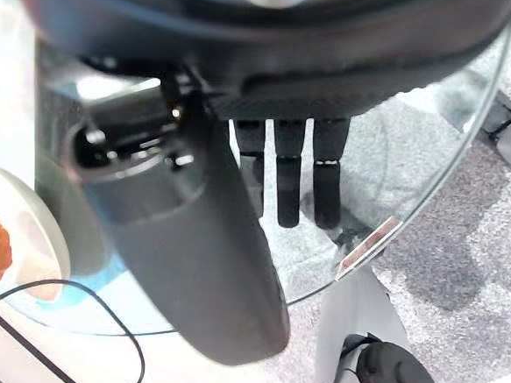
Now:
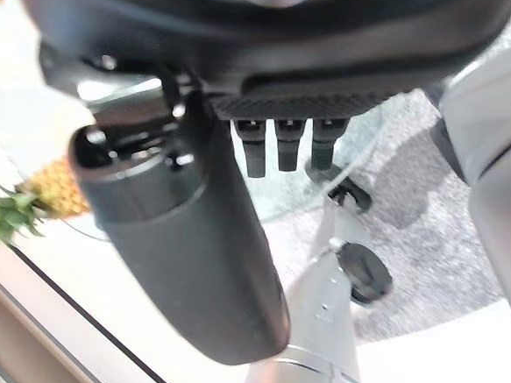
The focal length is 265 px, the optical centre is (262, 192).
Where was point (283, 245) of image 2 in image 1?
hidden
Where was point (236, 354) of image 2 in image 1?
on the gripper
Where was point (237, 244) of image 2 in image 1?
on the gripper
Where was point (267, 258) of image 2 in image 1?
on the gripper
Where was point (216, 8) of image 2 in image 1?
on the gripper
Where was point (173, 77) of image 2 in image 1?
on the gripper
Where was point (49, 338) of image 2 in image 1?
out of view
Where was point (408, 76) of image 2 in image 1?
on the gripper
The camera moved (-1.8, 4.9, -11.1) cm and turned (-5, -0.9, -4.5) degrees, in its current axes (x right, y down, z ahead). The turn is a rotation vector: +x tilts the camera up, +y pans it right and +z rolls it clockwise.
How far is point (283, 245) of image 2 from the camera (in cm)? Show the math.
Same point in image 1: hidden, so can't triangulate
Estimated depth ≈ 78.0 cm
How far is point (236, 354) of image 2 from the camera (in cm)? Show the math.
Same point in image 1: it moves with the camera, so can't triangulate
Estimated depth ≈ 8.2 cm
